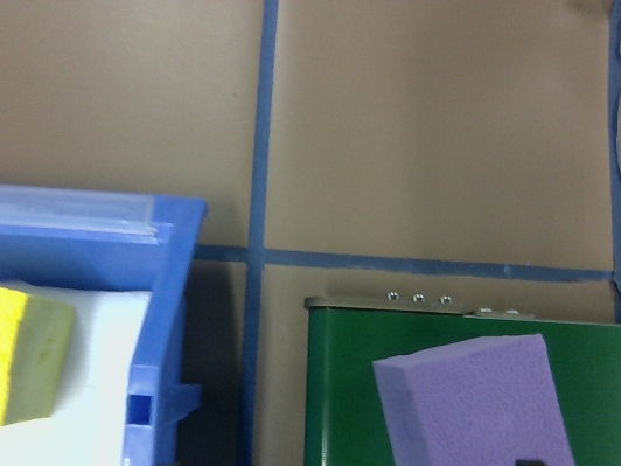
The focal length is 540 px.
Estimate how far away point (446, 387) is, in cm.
23.0
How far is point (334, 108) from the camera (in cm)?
36.0
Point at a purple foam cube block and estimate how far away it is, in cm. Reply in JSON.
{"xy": [471, 405], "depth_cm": 23.0}
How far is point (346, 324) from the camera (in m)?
0.269
